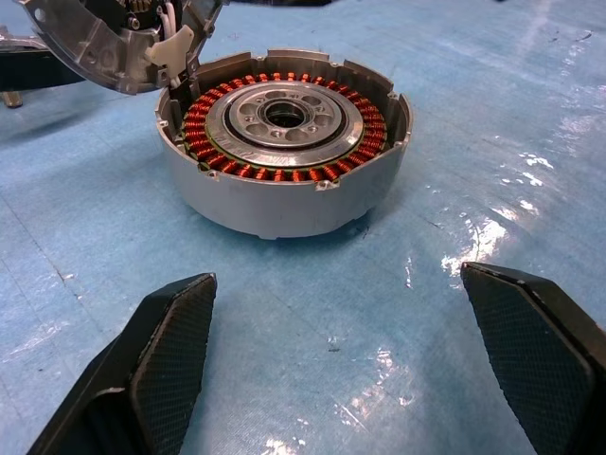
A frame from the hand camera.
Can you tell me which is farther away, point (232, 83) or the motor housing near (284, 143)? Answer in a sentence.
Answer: Of the two, point (232, 83) and the motor housing near (284, 143), the farther is point (232, 83).
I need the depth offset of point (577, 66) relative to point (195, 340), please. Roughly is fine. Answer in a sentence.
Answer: Taking point (195, 340) as the reference, point (577, 66) is farther away by 7 in.
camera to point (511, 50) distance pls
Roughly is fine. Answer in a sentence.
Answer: The depth of point (511, 50) is 11 in.
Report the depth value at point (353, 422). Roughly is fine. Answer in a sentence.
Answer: The distance between the lens and point (353, 422) is 4 in.
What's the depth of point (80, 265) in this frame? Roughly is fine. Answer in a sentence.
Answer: The camera depth at point (80, 265) is 5 in.
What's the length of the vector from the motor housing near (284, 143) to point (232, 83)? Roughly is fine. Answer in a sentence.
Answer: The distance from the motor housing near (284, 143) to point (232, 83) is 2 in.
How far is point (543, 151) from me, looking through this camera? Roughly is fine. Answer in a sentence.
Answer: The z-distance from the camera to point (543, 151) is 7 in.
